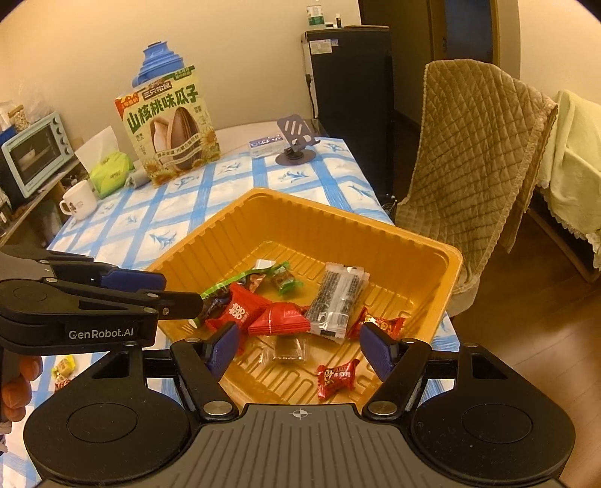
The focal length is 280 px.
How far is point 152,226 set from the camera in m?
0.468

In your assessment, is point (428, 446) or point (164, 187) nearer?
point (428, 446)

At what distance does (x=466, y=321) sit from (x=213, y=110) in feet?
4.812

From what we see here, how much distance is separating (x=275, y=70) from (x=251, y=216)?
1033 mm

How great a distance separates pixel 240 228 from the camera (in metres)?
0.351

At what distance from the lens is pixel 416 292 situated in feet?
0.885

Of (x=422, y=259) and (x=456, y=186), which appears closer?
(x=422, y=259)

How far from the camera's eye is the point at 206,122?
1.886ft

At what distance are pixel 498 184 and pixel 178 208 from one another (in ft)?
2.299

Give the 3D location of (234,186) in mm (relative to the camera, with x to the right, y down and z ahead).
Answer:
(-126, -143, 523)

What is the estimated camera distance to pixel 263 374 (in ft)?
0.800

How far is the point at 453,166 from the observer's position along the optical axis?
678 millimetres

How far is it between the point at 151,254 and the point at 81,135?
1308 mm

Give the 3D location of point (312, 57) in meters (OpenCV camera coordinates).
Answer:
(0.043, -0.683, 0.767)

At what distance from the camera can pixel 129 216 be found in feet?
1.720

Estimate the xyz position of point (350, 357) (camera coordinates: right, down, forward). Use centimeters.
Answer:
(4.7, 9.0, 24.5)

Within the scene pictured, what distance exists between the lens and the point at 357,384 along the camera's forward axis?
22.4cm

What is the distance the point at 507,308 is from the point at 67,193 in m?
1.699

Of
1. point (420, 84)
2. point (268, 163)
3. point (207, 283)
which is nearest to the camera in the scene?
point (207, 283)

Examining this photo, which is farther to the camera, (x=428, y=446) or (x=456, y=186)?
(x=456, y=186)

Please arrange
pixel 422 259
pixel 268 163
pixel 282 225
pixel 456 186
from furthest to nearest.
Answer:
1. pixel 456 186
2. pixel 268 163
3. pixel 282 225
4. pixel 422 259

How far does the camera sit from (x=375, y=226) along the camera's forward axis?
27.2 centimetres

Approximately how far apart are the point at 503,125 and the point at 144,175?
2.865 ft
